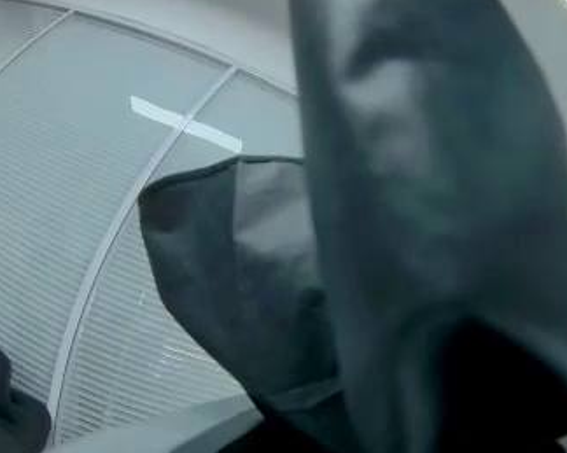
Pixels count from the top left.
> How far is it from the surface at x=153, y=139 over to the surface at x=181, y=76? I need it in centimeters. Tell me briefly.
distance from the surface at x=153, y=139 to the surface at x=181, y=76 is roughly 38.1 cm
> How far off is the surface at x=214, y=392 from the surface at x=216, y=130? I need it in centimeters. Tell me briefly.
The estimated distance from the surface at x=214, y=392 to the surface at x=216, y=130 is 97.8 cm.
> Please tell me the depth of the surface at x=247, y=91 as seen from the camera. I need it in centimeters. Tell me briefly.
The surface at x=247, y=91 has a depth from the camera of 127.2 cm.
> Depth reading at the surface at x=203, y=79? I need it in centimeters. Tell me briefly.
The camera is separated from the surface at x=203, y=79 by 123.9 cm.
